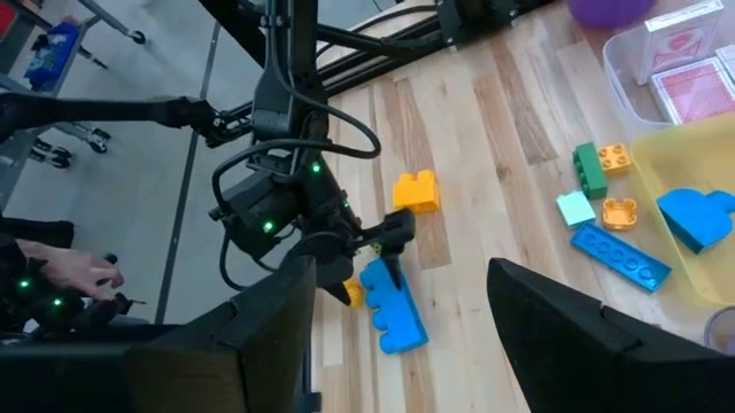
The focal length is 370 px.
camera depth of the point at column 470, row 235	52 cm
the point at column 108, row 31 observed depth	416 cm
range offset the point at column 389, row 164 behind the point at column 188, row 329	57 cm
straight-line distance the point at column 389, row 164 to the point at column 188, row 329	58 cm
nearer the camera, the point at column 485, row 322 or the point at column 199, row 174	The point at column 485, row 322
